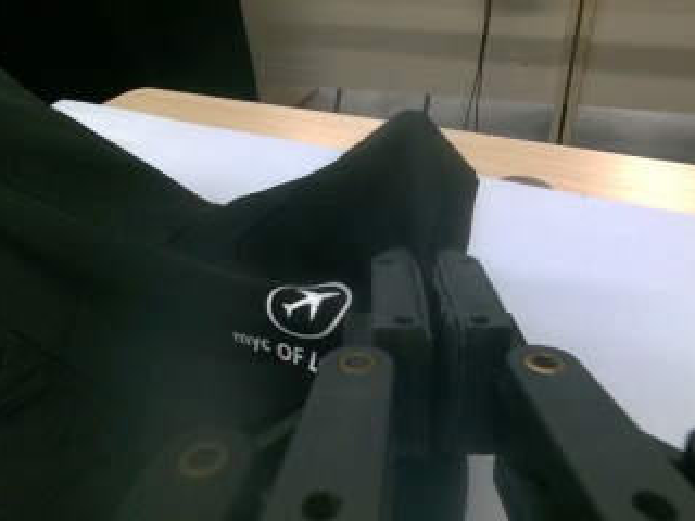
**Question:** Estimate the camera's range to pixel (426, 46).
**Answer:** Its depth is about 53.8 in.

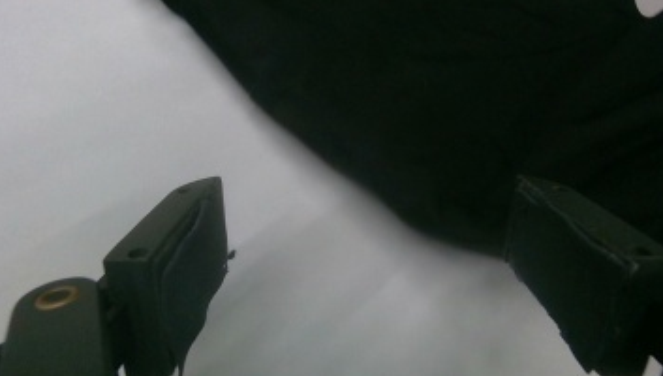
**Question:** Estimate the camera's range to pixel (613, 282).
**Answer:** Its depth is about 2.7 in.

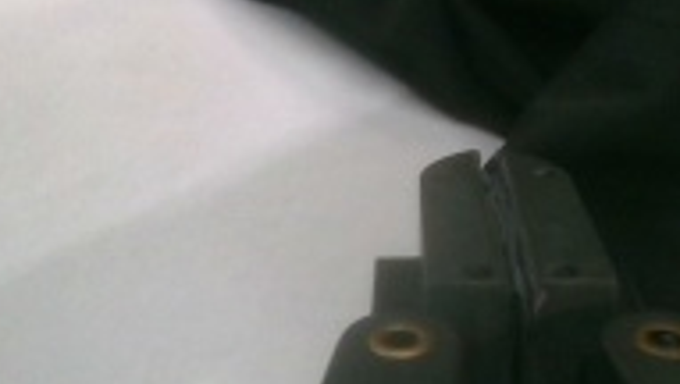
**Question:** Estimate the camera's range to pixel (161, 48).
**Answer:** Its depth is about 6.8 in.

